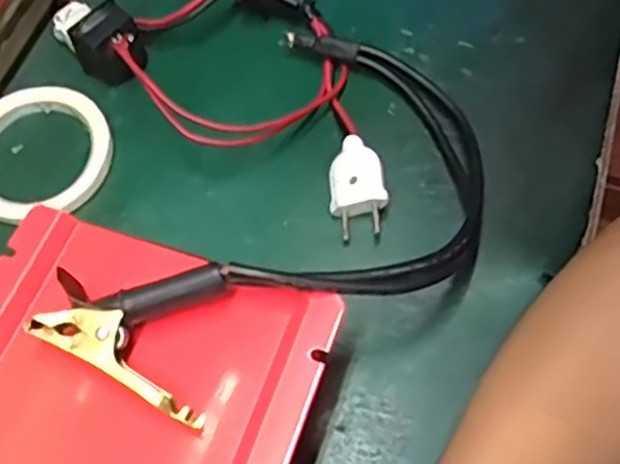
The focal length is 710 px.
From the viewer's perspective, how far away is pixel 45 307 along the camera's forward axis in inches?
12.38

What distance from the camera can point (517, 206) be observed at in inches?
15.98

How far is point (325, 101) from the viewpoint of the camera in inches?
17.82

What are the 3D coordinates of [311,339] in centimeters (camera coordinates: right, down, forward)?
(0.0, 4.8, 32.0)

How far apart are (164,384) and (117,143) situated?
0.645 feet

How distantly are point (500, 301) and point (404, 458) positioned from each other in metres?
0.100

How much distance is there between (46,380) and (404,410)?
0.577 ft

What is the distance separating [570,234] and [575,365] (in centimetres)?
11.4

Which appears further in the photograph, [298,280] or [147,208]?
[147,208]

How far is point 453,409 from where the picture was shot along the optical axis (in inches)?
14.48

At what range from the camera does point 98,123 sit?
17.99 inches

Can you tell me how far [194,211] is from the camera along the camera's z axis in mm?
427

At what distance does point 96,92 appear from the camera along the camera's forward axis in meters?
0.473

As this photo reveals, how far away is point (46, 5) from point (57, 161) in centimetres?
13.2

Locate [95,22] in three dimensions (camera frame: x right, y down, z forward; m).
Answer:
(-0.139, -0.136, 0.458)

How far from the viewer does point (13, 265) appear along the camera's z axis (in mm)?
345

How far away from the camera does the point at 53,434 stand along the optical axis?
1.004ft

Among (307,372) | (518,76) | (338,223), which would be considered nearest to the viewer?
(307,372)

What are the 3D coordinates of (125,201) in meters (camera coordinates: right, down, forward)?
(-0.114, -0.019, 0.437)

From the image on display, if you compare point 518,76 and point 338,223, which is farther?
point 518,76

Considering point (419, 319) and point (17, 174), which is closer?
point (419, 319)

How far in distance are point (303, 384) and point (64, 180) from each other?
8.81 inches

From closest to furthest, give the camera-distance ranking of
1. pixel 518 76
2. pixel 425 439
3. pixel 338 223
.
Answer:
pixel 425 439, pixel 338 223, pixel 518 76
